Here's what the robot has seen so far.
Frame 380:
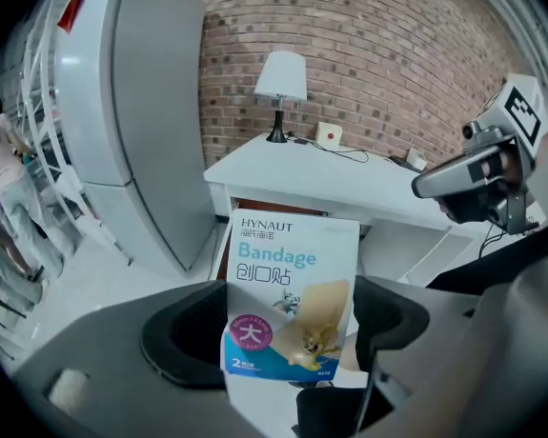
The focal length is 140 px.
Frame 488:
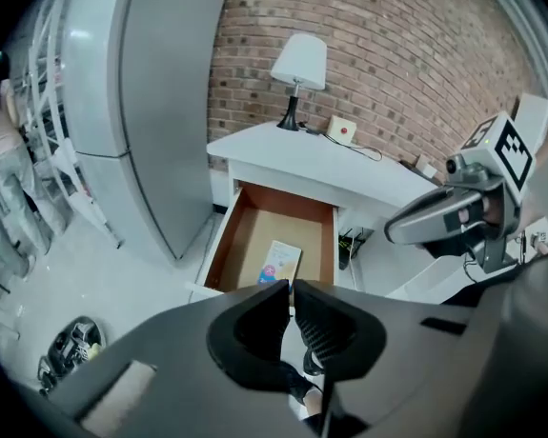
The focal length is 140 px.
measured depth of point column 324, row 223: 46.4 cm
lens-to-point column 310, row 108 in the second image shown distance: 61.4 cm
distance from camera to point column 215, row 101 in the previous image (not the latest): 66.4 cm
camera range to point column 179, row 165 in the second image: 62.4 cm
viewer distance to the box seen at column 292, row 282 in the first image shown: 9.1 cm
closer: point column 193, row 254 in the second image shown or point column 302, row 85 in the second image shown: Point column 302, row 85 in the second image shown
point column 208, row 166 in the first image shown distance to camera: 94.8 cm
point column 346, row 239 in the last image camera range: 104.1 cm
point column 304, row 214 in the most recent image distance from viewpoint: 47.5 cm
